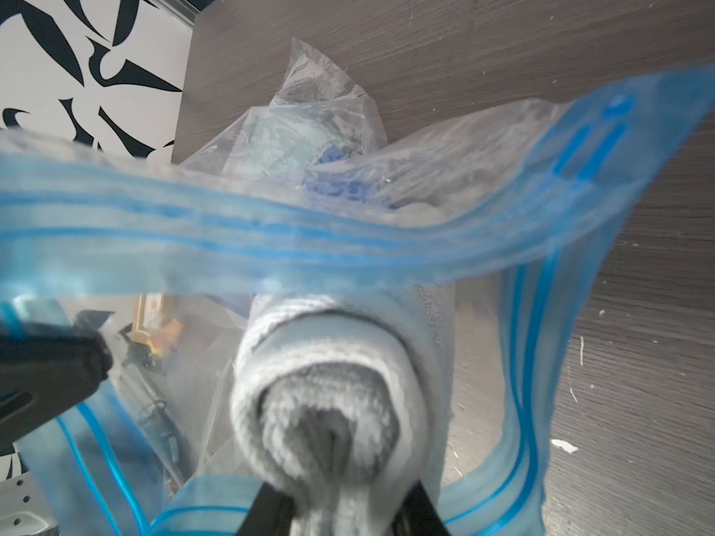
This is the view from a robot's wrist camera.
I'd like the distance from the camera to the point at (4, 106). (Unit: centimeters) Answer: 47.9
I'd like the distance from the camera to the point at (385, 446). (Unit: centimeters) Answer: 6.9
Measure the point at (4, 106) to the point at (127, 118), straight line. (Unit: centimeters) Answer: 17.8
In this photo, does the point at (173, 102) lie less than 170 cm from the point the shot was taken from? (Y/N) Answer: Y
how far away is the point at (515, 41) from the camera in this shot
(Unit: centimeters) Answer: 23.8
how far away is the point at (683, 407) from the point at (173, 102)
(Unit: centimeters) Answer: 89.3
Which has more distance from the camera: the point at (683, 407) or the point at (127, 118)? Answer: point at (127, 118)
